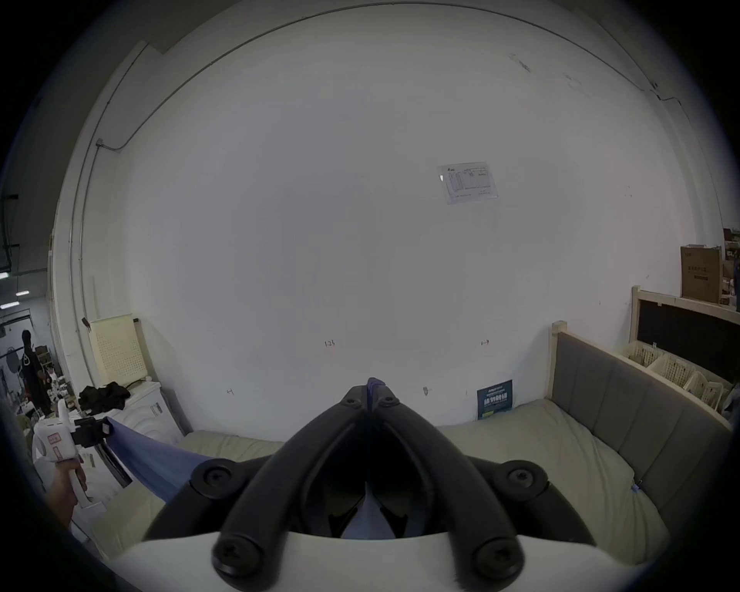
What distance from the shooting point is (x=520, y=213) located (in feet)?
2.371

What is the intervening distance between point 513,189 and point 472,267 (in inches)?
15.77

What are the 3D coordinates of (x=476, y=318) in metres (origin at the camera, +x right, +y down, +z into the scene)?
(0.418, 0.089, 0.789)

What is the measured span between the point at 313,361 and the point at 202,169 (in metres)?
1.171

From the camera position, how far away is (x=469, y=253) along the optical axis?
0.764m

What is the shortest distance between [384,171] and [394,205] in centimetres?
14.9

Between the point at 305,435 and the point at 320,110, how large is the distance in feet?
3.736

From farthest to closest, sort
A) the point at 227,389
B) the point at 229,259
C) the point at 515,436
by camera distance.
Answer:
the point at 227,389, the point at 229,259, the point at 515,436

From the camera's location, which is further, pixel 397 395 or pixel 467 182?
pixel 397 395

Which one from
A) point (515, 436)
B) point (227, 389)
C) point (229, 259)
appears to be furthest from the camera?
point (227, 389)

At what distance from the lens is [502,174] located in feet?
2.329

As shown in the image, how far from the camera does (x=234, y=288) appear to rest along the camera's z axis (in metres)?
0.865

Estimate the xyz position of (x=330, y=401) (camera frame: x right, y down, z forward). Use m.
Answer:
(-0.176, 0.462, 0.880)

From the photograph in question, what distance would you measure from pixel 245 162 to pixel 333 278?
28.39 inches

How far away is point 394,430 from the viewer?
72 mm

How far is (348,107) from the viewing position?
0.730 m

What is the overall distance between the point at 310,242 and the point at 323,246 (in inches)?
2.27

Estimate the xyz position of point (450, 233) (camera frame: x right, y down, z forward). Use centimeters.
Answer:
(30.2, -23.5, 76.2)

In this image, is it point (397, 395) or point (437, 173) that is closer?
point (437, 173)

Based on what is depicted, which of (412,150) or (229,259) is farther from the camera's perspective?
(229,259)

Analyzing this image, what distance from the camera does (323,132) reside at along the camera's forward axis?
0.754 m

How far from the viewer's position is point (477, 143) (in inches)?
27.67

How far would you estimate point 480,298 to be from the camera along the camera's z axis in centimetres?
77.9
